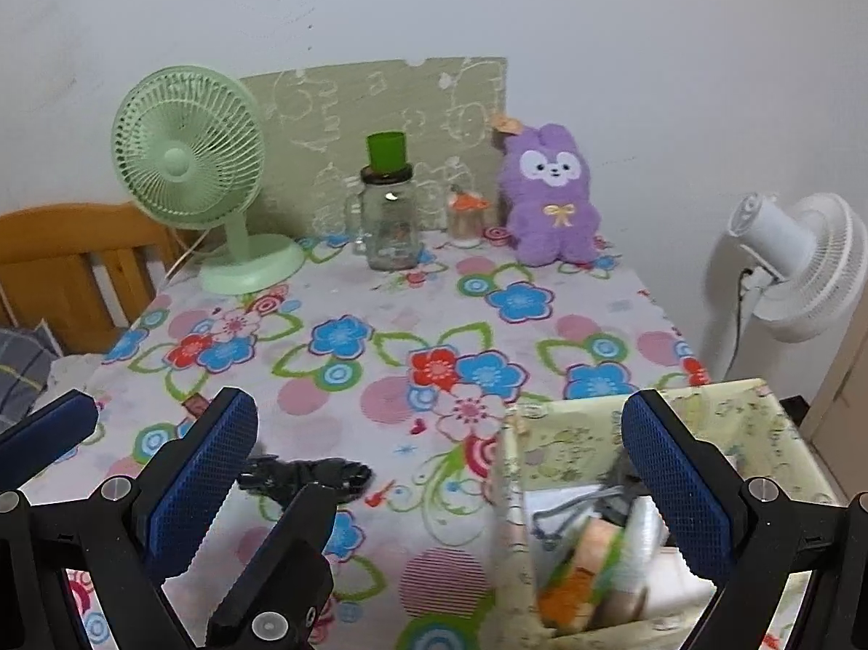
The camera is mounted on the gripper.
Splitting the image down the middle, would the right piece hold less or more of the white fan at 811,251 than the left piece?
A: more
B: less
A
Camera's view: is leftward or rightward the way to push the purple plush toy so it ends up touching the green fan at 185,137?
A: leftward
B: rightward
A
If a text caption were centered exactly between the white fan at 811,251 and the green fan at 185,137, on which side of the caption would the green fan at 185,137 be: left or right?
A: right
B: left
B
